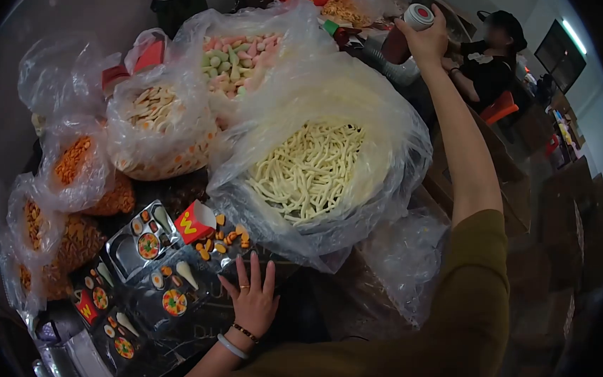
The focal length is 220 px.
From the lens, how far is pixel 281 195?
1.499 feet

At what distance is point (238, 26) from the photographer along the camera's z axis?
0.46m

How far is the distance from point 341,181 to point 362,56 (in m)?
0.55

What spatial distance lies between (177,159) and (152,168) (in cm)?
6.0

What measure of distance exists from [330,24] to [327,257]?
78.9 cm

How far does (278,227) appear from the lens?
42.5 centimetres

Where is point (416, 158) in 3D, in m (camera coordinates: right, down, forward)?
(0.311, -0.079, 0.522)

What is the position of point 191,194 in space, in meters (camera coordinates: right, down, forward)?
(-0.237, 0.013, 0.426)

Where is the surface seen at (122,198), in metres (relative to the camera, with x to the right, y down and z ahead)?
(-0.414, 0.025, 0.375)

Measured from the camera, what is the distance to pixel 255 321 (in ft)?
1.07

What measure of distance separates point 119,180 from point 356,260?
0.68 meters

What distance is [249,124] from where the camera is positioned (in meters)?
0.42

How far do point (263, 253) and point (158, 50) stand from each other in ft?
2.03

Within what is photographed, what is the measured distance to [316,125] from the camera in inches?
20.34

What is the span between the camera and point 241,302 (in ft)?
1.14

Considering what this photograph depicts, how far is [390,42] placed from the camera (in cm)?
36.5

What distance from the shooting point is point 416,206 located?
812mm
